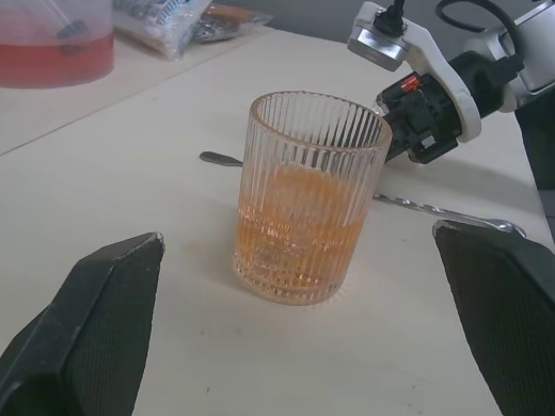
Q1. Less than 100 mm between the lens and pixel (281, 287)? Format: JSON
A1. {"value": false}

Q2. Which has the larger distance to the camera, pixel (86, 113) or pixel (141, 377)? Format: JSON
A2. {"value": "pixel (86, 113)"}

Q3. 500 mm — is pixel (268, 106) closer than that to the camera? Format: JSON
A3. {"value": true}

Q4. What's the distance to pixel (503, 257) from the camera position in millimetres? Roughly is fine. Format: JSON
A4. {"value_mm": 75}

Q5. Say the depth of pixel (260, 210). (in millimetres) Roughly is fine. Format: JSON
A5. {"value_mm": 216}

Q6. Would you say pixel (54, 32) lies more than 770 mm from where the camera is? Format: JSON
A6. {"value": false}

Q7. If you measured straight from pixel (260, 210) to pixel (503, 257) with a ruler, what would you get in millimetres? Roughly is fine. Format: JSON
A7. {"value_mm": 149}

